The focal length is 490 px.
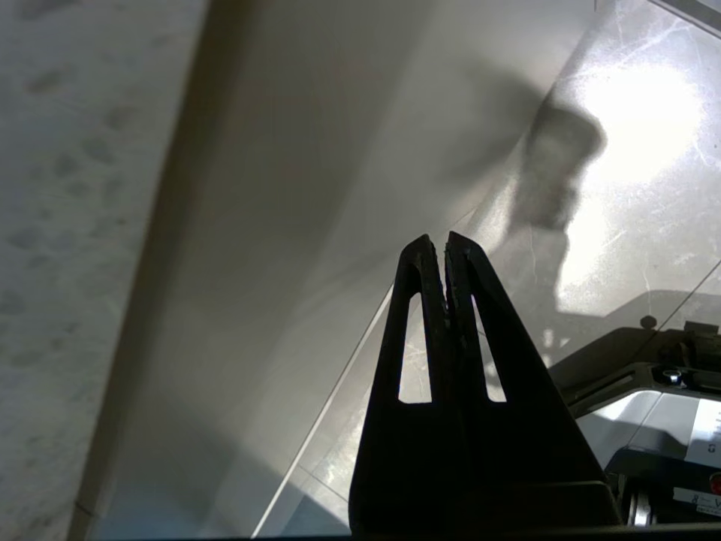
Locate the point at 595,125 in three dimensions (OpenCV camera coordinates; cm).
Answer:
(39.2, -24.2, 78.3)

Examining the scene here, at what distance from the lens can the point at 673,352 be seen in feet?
2.370

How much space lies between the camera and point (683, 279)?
77.3 centimetres

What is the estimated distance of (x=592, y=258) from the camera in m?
0.838

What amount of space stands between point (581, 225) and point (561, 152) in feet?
0.436

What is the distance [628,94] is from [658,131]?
0.076 meters

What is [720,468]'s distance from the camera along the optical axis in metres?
0.574

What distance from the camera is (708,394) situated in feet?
1.887

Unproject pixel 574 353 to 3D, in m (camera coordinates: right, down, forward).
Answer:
(0.396, 0.153, 0.866)

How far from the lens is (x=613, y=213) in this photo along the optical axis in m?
0.801

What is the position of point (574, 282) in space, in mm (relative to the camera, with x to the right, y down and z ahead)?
(393, 23, 865)

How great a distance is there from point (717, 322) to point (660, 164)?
0.932ft

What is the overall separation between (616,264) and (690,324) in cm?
16.0

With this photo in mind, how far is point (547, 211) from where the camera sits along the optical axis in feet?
2.812

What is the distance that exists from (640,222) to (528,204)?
0.627 feet

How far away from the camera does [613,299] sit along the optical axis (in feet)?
2.754

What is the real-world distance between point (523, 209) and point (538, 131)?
13.9 centimetres

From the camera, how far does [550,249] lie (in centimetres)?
87.1
